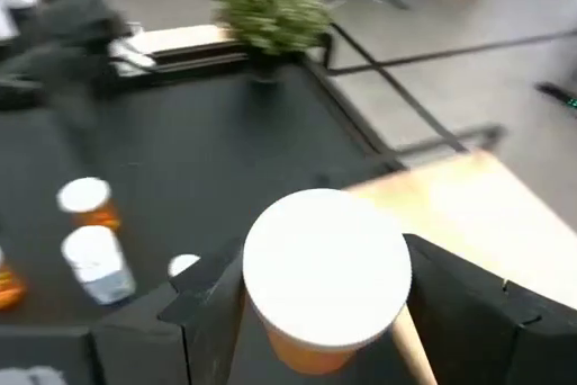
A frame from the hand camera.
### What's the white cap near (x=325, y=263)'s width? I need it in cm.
I'd say 4.3 cm.

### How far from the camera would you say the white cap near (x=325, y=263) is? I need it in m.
I'd estimate 0.093 m.

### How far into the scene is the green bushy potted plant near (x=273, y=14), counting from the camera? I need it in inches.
It's about 20.5 in away.

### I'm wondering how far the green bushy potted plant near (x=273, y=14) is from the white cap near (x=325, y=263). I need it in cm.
About 50.6 cm apart.

